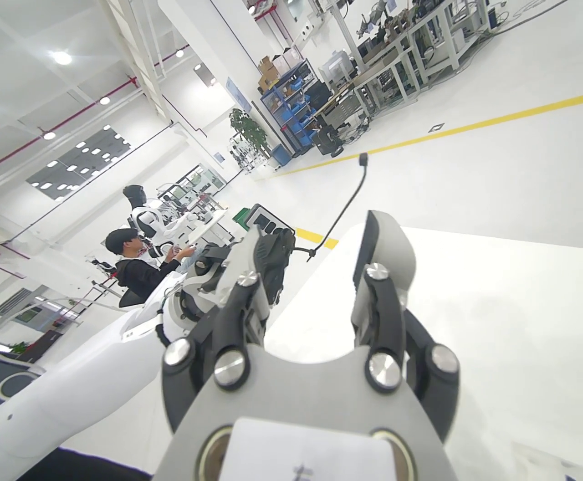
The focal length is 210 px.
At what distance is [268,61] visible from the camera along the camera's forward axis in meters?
4.227

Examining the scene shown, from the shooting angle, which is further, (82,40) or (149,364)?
(82,40)

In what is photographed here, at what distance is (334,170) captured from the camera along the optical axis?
3027 mm

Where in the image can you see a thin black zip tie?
(346,205)

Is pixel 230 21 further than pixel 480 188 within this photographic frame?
Yes

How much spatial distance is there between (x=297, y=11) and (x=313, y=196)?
5546mm

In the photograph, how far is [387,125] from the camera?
295.5 cm

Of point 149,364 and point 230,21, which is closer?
point 149,364

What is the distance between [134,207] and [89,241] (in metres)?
4.078

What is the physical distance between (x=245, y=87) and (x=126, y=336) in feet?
17.750

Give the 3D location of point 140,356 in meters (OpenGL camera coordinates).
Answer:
(-0.193, -0.151, -0.233)

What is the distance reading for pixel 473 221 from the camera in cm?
113.8

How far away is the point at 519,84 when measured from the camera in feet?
5.695

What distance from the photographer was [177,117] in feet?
18.363

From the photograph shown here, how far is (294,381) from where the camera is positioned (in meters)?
0.055

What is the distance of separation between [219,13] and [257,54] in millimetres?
895

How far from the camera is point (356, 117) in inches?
159.56

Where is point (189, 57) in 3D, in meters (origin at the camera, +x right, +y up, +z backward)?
(-3.203, 4.504, -5.458)
